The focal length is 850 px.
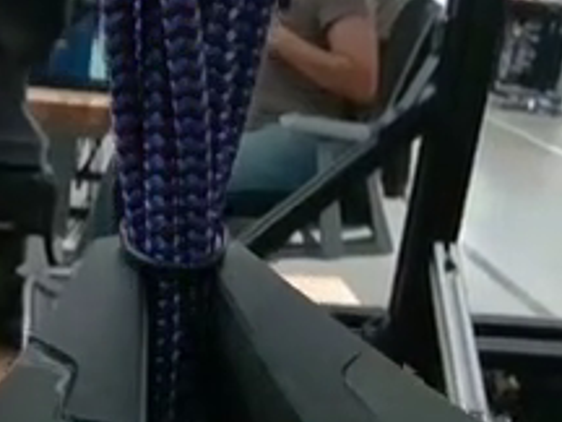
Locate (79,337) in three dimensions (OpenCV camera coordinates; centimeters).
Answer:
(-1.8, 1.2, 7.6)

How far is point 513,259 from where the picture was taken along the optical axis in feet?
11.496

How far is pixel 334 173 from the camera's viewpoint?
2.314 ft

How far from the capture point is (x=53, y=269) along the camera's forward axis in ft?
2.249

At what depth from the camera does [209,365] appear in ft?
0.294

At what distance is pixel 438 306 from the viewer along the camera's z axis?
2.377ft

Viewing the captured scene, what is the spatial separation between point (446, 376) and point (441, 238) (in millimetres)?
110

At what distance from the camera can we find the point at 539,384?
0.790 metres

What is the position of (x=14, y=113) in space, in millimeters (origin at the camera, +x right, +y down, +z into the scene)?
(-203, -74, 618)

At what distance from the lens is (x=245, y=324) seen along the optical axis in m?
0.082

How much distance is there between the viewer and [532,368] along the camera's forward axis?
30.99 inches

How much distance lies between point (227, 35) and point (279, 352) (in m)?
0.037

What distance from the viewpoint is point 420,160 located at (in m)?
0.720

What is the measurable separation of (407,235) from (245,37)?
65.3 centimetres

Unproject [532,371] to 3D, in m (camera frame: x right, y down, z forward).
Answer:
(0.208, 0.135, 0.788)

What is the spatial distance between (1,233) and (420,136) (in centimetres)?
34.8
